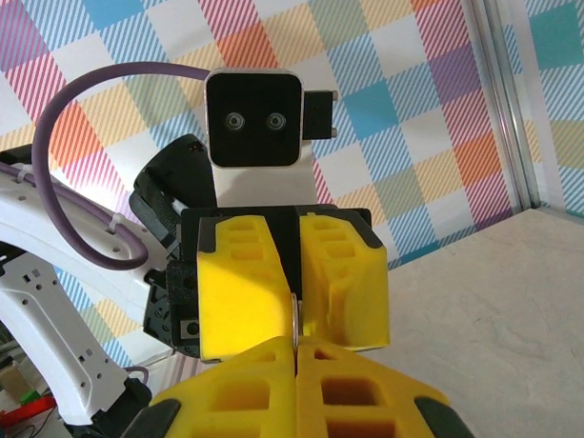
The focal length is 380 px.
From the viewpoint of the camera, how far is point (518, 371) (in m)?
0.422

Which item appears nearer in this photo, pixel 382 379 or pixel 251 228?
pixel 382 379

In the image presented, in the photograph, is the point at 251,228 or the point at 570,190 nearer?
the point at 251,228

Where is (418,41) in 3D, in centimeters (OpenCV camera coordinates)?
(23.4, -32.8, 68.5)

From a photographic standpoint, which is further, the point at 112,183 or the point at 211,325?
the point at 112,183

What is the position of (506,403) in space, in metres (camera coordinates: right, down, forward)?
(0.227, 0.196, 0.395)

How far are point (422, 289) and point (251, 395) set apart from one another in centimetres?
61.2

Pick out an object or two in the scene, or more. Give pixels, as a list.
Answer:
- keyring (294, 316)

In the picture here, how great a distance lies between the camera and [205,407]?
6.3 cm

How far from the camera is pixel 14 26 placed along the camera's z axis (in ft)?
1.981

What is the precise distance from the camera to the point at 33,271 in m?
0.394

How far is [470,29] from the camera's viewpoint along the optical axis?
69.0 centimetres

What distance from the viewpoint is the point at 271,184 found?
18.2 centimetres

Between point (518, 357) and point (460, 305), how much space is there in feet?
0.421

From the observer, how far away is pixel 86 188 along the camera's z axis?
0.684 metres

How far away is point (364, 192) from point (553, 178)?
13.89 inches

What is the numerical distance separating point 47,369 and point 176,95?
1.537 ft

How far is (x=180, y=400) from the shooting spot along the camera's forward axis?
0.210ft
